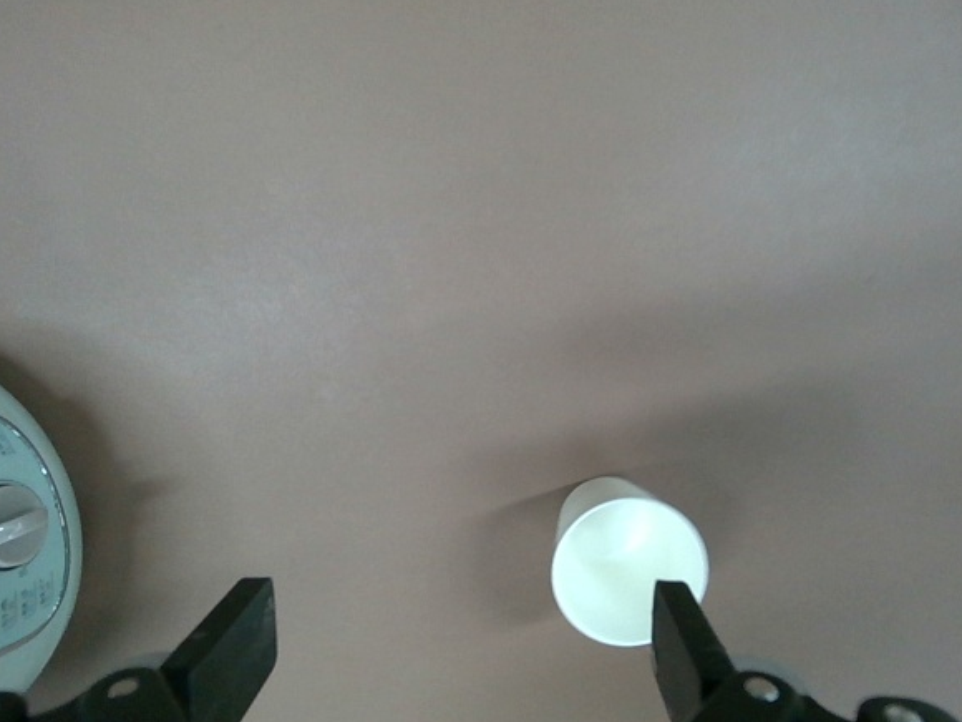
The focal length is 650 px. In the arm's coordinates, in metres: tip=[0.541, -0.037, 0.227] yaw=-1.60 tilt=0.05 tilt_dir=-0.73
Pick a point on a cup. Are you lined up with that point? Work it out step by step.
Cup: at (622, 540)
Going straight down, the gripper lands at: (475, 456)
Gap right in the image ≈ 0.081 m
Gap up in the image ≈ -0.043 m
Image right, in the arm's axes = (cos(yaw), sin(yaw)) = (cos(-1.60), sin(-1.60)) = (-0.029, -1.000)
Image up, in the arm's axes = (-sin(yaw), cos(yaw)) = (1.000, -0.029)
Move = gap right · image right + gap up · image up = 0.081 · (-0.029, -1.000) + (-0.043) · (1.000, -0.029) = (-0.045, -0.080) m
Target = tip + move = (0.541, -0.037) + (-0.045, -0.080) = (0.496, -0.117) m
Distance to move = √((-0.045)² + (-0.080)²) = 0.092 m
Lined up (within 0.02 m)? 0.092 ≥ 0.02, so no
